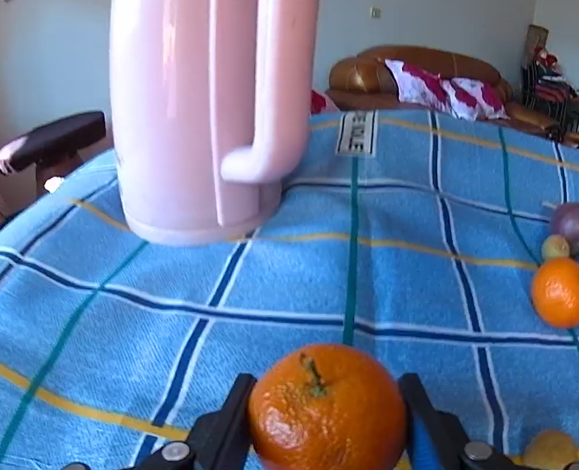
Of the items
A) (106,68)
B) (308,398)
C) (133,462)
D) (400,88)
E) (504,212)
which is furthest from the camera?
(400,88)

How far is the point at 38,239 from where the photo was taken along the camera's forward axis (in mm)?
225

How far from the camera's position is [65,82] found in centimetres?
171.7

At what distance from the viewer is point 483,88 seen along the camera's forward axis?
2.549m

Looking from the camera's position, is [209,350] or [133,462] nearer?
[133,462]

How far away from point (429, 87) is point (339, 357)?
2501mm

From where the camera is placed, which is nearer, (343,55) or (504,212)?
(504,212)

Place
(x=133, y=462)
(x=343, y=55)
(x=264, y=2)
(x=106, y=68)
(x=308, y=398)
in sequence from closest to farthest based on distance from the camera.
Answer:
(x=308, y=398), (x=133, y=462), (x=264, y=2), (x=106, y=68), (x=343, y=55)

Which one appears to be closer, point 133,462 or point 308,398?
point 308,398

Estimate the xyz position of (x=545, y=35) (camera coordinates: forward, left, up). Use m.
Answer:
(3.029, -2.938, 2.613)

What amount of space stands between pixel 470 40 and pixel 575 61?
1488mm

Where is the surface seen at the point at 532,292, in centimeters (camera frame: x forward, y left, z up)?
(19.0, -15.5, -3.2)

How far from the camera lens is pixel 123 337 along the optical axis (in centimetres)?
17.8

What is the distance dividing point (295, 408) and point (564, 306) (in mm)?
186

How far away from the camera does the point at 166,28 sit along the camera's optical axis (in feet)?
0.586

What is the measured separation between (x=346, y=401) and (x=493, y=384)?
117 millimetres

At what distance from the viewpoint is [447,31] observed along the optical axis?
8.934 ft

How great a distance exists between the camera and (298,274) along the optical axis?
0.732ft

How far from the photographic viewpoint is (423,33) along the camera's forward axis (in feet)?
8.680

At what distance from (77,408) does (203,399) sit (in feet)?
0.216

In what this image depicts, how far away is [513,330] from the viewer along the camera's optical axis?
18.1 centimetres

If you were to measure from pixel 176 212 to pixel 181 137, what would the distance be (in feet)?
0.184

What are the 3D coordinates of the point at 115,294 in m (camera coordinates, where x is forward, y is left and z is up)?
(0.203, 0.109, -0.033)
